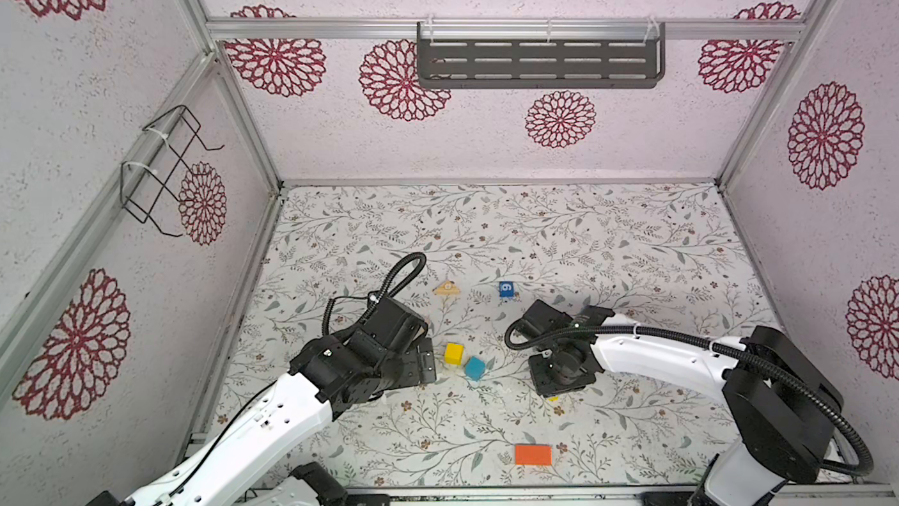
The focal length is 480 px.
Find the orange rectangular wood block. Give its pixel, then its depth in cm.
(524, 454), 82.0 cm
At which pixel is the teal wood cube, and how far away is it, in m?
(474, 368), 0.924 m
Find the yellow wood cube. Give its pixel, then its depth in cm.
(454, 353), 91.3 cm
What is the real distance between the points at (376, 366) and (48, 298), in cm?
41.4
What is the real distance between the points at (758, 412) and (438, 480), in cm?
54.2
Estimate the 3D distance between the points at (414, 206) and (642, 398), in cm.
67.0
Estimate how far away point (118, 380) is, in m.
0.741
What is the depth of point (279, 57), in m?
1.009
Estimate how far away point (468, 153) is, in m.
1.222
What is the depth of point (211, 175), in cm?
100.7
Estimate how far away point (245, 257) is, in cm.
115.2
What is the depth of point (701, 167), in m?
1.257
